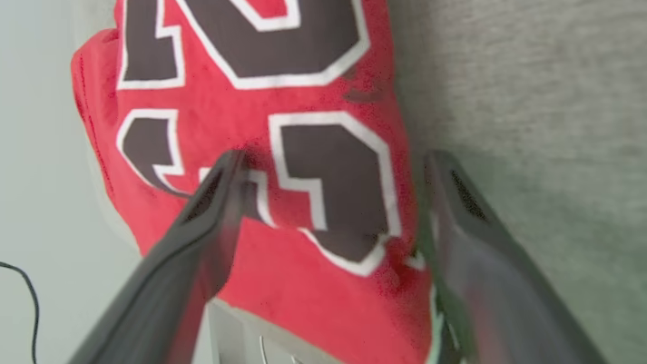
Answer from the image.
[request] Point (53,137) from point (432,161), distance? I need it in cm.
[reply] Approx. 97.1 centimetres.
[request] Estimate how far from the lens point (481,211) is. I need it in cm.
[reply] Approx. 8.7 centimetres.
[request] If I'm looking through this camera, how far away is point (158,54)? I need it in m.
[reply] Approx. 0.142 metres.
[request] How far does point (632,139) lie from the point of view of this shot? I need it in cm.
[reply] Approx. 7.9 centimetres.
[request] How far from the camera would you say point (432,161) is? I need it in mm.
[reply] Approx. 102 millimetres.
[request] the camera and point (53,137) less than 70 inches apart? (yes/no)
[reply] Yes.
